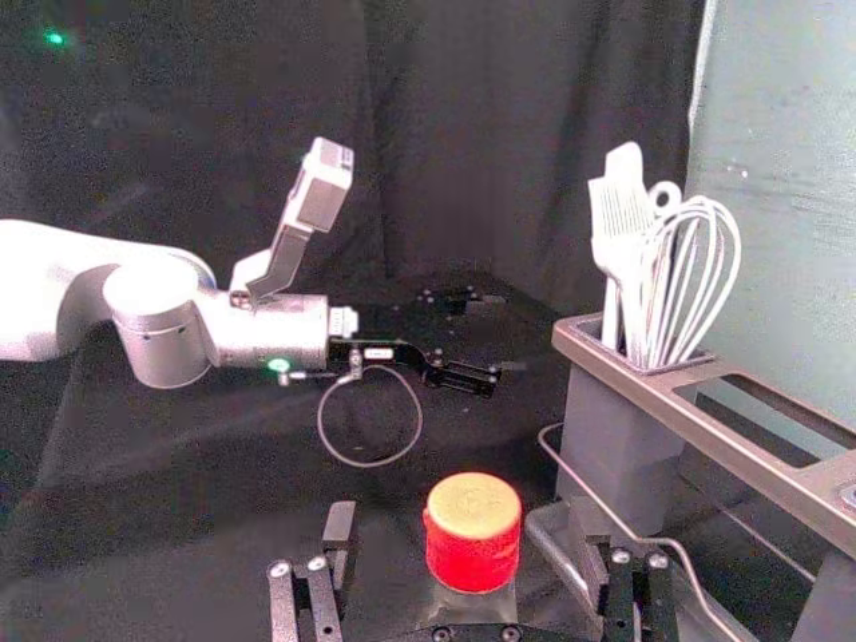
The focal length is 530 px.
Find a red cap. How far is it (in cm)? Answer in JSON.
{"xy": [474, 511], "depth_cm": 15.7}
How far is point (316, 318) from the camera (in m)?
0.38
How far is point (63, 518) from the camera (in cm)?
38.5
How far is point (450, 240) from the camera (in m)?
0.88
